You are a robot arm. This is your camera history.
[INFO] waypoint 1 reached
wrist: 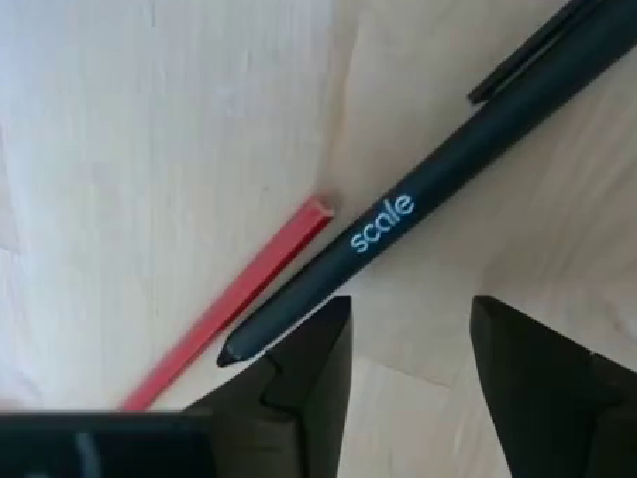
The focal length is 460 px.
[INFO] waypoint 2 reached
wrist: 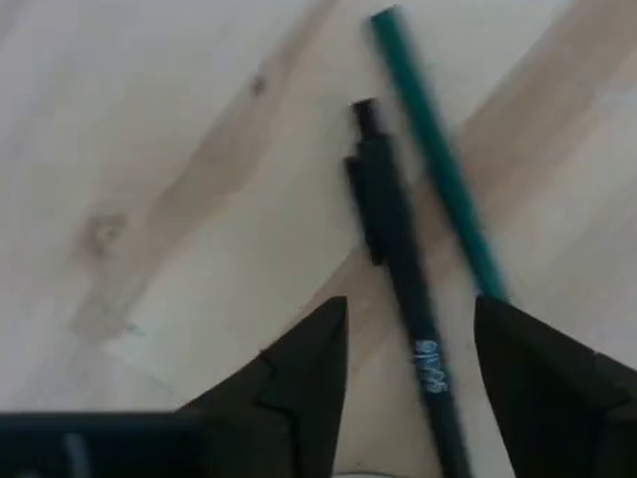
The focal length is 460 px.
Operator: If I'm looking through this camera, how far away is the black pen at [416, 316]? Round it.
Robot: 5 inches
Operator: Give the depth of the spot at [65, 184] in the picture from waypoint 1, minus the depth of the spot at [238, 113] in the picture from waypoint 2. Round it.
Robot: 1 inch
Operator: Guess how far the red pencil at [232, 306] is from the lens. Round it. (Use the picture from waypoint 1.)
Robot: 6 inches
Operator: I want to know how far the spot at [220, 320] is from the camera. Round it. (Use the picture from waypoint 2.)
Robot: 6 inches
